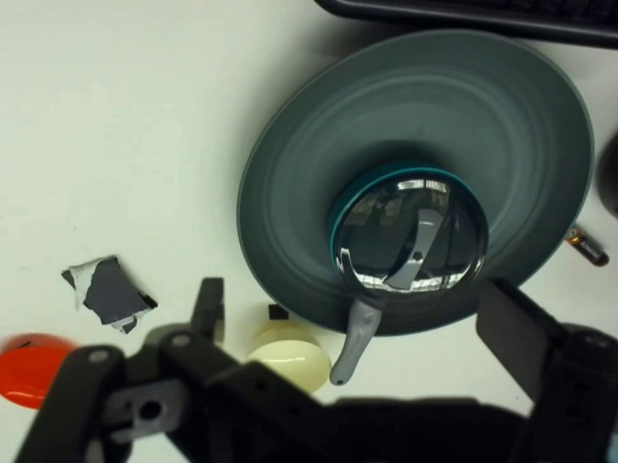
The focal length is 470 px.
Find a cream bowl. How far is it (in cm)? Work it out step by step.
Pixel: (295, 361)
Edges: (258, 334), (329, 372)
Apparent size = sqrt((329 - 258)^2 + (372 - 334)^2) = 81 px
Physical size: about 7.4 cm
Distance from the camera = focal length * physical size / apparent size = 470 * 7.4 / 81 = 42.9 cm
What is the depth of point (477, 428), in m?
0.089
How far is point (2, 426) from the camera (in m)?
0.498
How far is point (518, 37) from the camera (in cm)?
28.6
